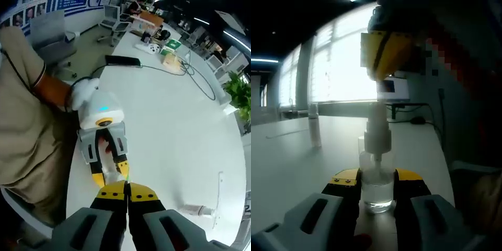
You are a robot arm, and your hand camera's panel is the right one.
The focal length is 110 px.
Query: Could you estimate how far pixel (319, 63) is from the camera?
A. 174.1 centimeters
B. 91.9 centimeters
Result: A
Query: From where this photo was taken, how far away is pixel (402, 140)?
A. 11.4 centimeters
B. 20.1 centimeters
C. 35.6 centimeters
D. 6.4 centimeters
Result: C
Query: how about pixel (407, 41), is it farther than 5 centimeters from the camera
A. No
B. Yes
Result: B
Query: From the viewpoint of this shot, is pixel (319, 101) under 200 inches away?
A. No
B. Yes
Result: B
